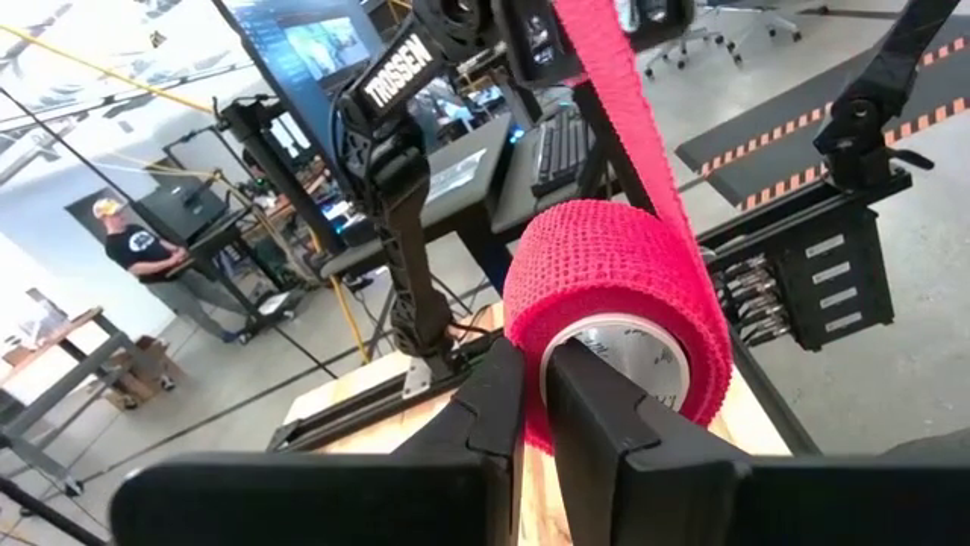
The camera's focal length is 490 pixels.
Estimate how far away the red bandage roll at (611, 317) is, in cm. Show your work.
Real size ~ 4.1 cm
Endpoints: (507, 335), (708, 301)
Size in the image = sqrt((708 - 507)**2 + (335 - 301)**2) = 204 px
Depth = focal length * real size / size in the image = 490 * 4.1 / 204 = 9.8 cm
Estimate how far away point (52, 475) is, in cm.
331.7
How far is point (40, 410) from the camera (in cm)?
343.2
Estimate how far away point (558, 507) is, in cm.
49.7
